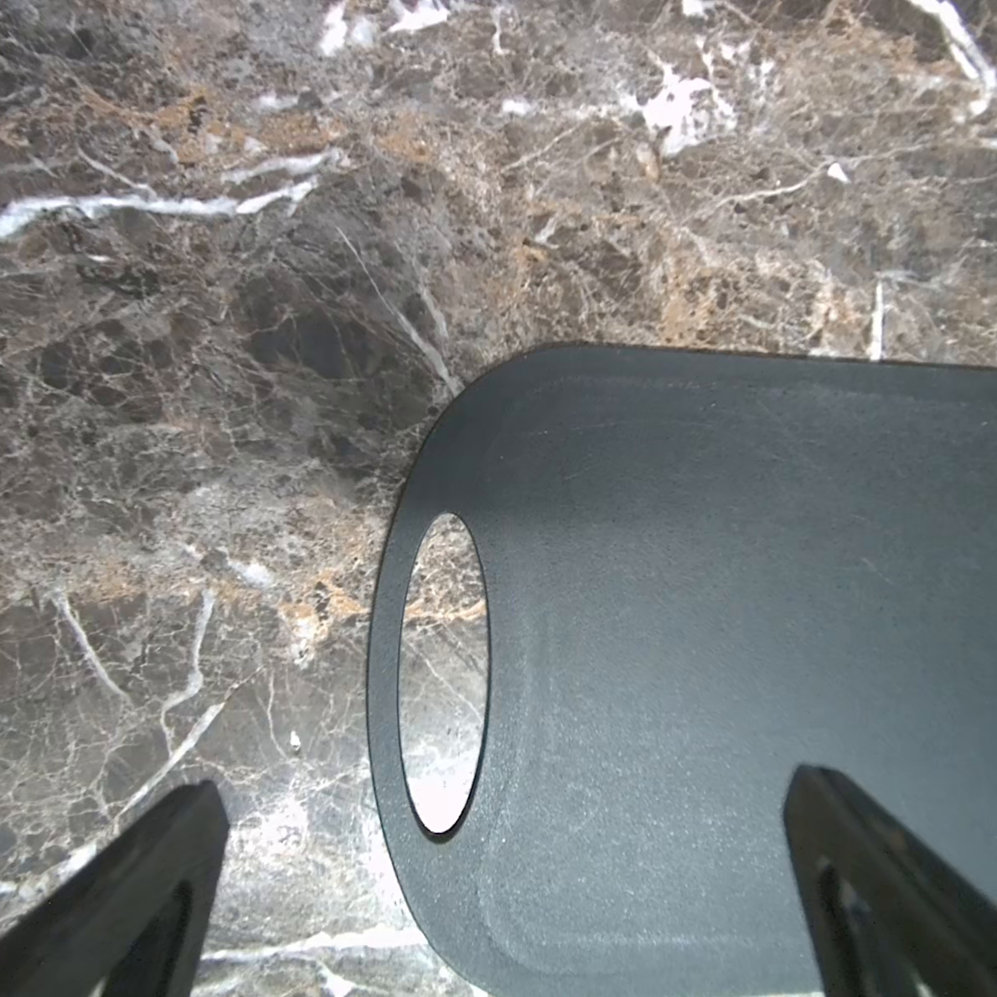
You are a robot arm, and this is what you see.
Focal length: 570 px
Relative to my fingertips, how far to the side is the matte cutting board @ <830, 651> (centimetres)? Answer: From here, 12.4 cm to the right.
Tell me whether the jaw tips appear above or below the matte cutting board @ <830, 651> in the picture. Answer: In the picture, the jaw tips are below the matte cutting board @ <830, 651>.
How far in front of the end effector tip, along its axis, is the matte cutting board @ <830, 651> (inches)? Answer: 3.7 in or so.
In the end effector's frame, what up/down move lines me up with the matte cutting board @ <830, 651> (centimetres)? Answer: Move the gripper 5.3 cm down.
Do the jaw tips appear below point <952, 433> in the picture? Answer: Yes.
